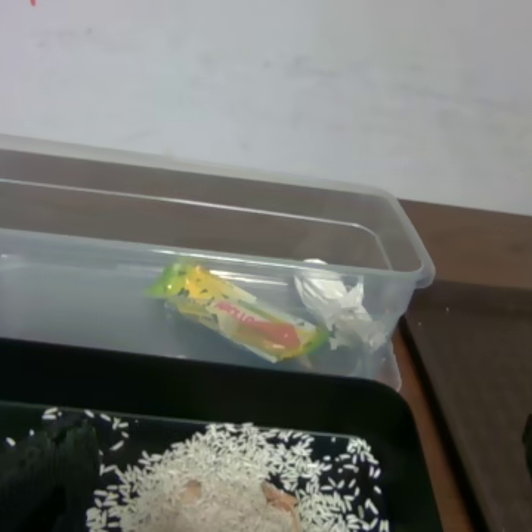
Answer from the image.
Give me the fingertip distance to the tub @ column 11, row 235. Measure in millimeters. Reply in plain English. -> 207 mm in a straight line.
What depth does the camera see the wrapper @ column 243, row 314 at? Measure in millimeters. Reply in plain English. -> The wrapper @ column 243, row 314 sits about 277 mm away.
My fingers vs the wrapper @ column 243, row 314: how far apart, left to right? Measure in millimeters. Reply in plain English. -> It's 37 mm left.
